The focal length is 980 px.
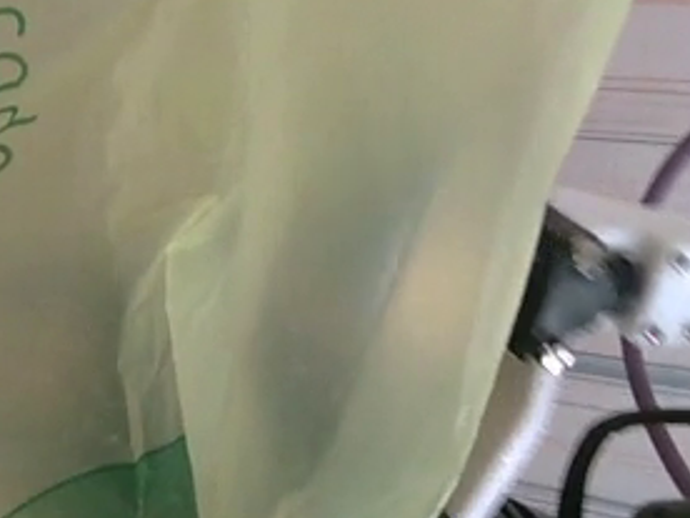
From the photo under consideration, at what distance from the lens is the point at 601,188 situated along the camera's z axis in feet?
2.53

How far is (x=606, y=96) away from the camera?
29.96 inches

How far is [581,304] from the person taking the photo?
0.551 feet

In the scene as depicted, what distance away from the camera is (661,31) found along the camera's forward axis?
2.433ft

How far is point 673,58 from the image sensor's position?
0.74 metres

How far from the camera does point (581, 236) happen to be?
0.17 meters

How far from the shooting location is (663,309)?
17.3cm

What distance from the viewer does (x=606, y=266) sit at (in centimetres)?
16.9
